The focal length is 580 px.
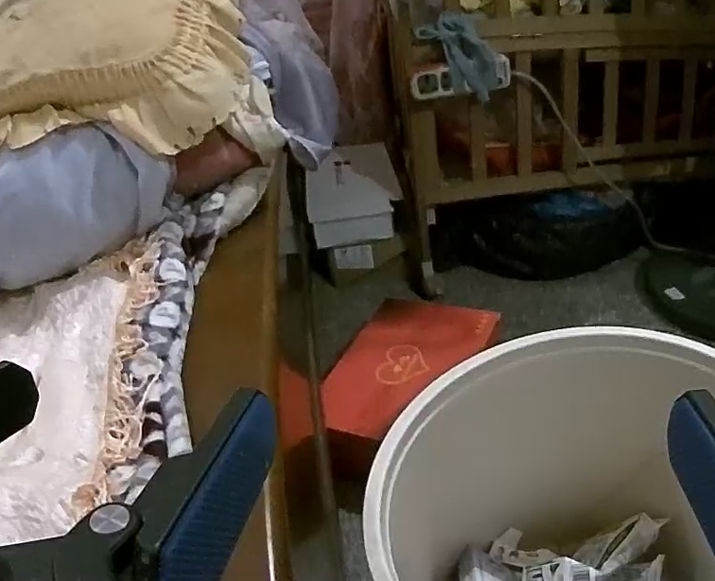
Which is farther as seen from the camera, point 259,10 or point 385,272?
point 385,272

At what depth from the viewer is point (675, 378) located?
356mm

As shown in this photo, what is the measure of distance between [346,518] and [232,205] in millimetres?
491

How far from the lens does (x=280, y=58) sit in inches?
31.22

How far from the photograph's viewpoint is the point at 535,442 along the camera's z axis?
1.343 ft

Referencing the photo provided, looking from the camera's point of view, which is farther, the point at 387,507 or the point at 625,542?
the point at 625,542

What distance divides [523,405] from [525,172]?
78.8 centimetres

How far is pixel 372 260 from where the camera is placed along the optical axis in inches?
49.19

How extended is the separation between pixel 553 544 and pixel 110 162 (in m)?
0.532

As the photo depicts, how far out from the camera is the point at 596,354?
0.375 m

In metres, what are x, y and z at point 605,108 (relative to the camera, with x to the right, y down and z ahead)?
(0.472, -0.351, 1.013)

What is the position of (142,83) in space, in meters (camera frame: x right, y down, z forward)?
(-0.210, -0.188, 0.503)

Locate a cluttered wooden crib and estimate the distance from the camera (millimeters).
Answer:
[553, 27], 920 millimeters

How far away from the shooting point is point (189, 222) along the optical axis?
0.555m

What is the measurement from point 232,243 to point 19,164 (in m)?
0.230

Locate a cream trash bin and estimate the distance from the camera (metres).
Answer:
[553,425], 0.403 metres

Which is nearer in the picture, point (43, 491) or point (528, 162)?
point (43, 491)

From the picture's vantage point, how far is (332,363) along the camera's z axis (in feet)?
3.440

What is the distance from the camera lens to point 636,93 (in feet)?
3.281

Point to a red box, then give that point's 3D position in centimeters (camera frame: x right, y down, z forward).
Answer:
(411, 359), at (8.3, 10.7, 90.8)
